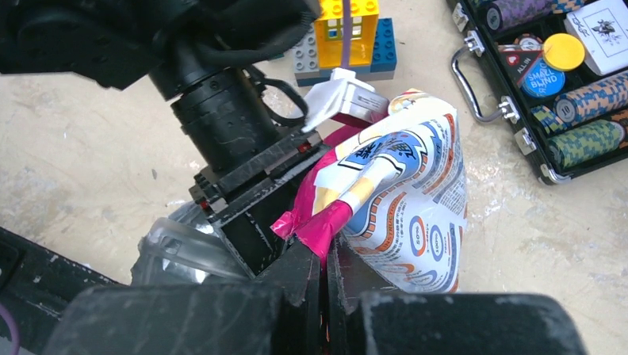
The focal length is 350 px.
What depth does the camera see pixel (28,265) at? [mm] 447 millimeters
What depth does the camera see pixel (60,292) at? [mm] 435 millimeters
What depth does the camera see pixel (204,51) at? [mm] 209 millimeters
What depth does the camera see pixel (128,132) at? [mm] 479 millimeters
